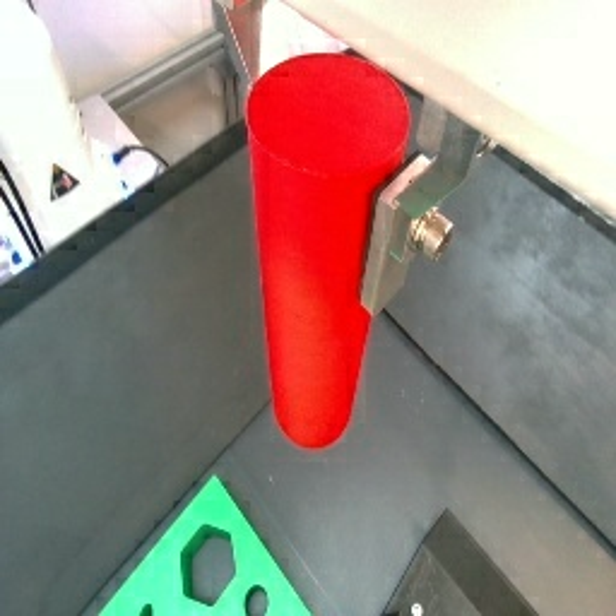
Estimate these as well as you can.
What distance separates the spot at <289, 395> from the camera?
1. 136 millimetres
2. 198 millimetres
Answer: 2
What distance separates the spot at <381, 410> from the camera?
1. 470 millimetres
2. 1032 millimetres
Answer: 1
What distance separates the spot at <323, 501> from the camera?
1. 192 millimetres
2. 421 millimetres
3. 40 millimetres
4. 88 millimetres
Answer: 2
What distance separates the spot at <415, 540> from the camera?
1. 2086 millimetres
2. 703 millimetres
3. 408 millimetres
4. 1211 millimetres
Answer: 3
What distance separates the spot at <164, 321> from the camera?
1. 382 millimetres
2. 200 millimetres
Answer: 1
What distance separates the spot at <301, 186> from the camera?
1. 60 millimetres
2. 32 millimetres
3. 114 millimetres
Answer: 3
